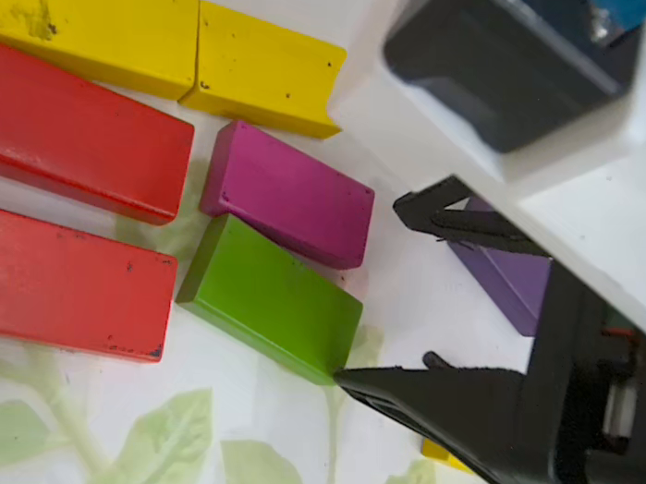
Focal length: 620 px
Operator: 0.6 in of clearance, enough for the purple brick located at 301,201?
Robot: no
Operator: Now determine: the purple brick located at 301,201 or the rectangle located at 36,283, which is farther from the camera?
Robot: the purple brick
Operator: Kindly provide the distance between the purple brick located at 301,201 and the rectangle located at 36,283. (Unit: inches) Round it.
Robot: 3 in
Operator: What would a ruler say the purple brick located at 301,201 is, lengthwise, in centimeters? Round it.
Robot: 6 cm
